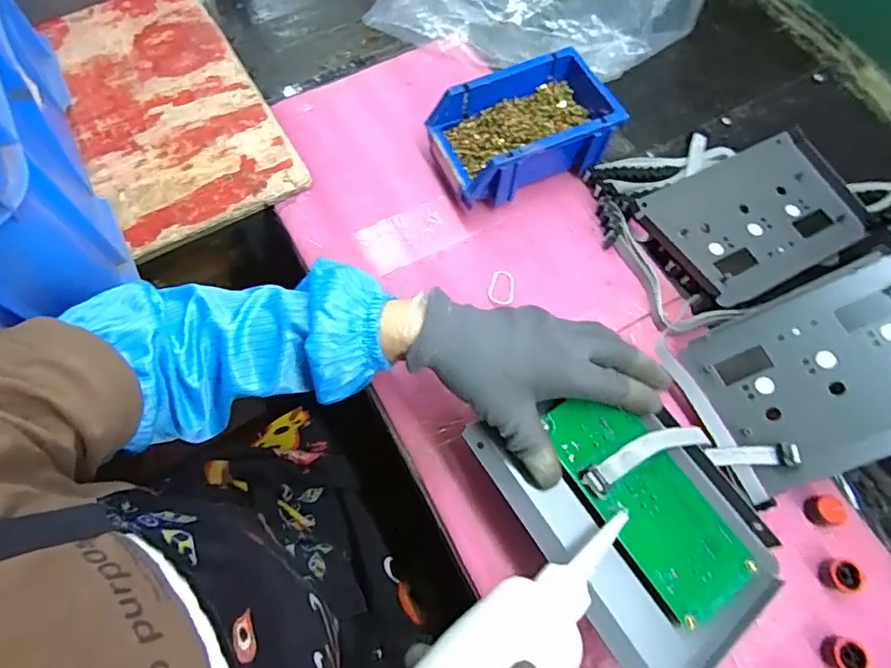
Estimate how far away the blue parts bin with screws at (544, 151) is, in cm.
52.4
